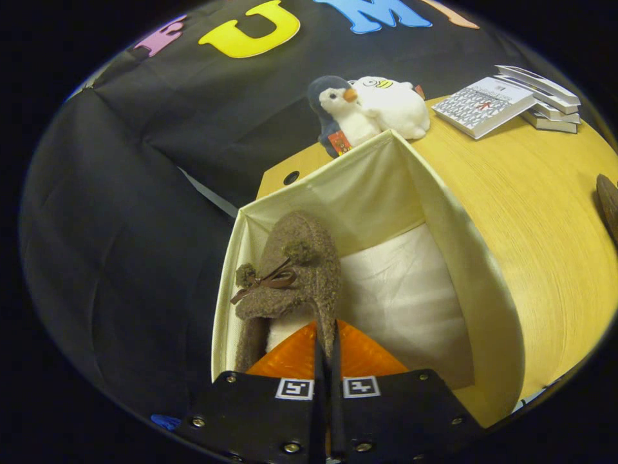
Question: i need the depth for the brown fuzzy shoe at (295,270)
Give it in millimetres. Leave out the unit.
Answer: 145

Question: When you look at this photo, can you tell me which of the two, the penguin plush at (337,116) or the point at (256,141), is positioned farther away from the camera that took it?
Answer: point at (256,141)

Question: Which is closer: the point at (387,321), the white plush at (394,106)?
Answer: point at (387,321)

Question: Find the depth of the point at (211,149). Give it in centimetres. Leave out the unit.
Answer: 69.4

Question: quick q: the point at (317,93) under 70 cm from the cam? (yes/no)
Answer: yes

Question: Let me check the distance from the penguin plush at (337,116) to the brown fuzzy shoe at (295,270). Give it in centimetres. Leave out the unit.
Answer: 34.3

